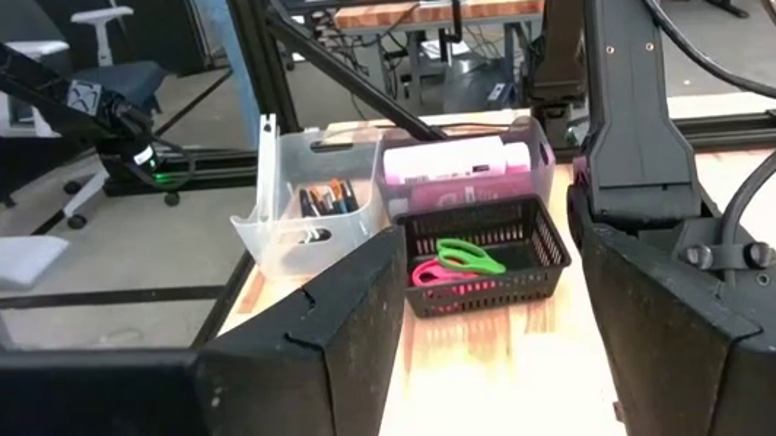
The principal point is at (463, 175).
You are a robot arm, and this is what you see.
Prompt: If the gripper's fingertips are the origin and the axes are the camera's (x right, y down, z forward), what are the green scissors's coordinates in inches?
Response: -0.2, 2.8, 14.5

